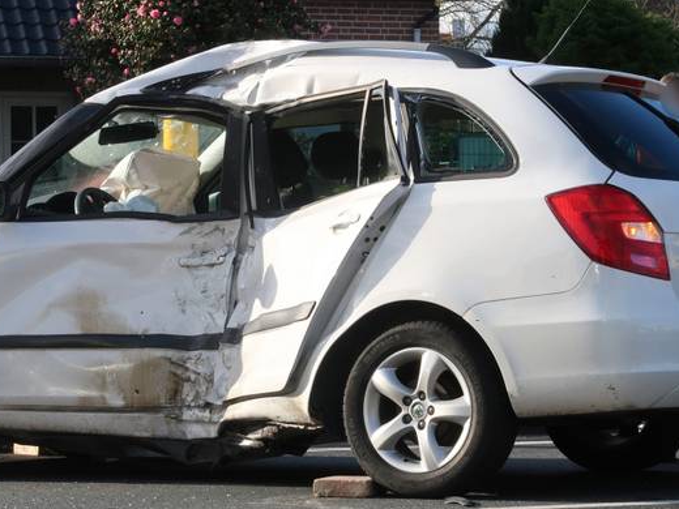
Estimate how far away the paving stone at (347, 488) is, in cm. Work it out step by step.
Opposite edges: (311, 486), (380, 487)
Actual size ≈ 27.1 cm
Size in pixels = √((380 - 311)² + (487 - 486)²) = 69 px
Focal length ≈ 3140 px
Distance = focal length · actual size / size in pixels = 3140 · 27.1 / 69 = 1233.2 cm
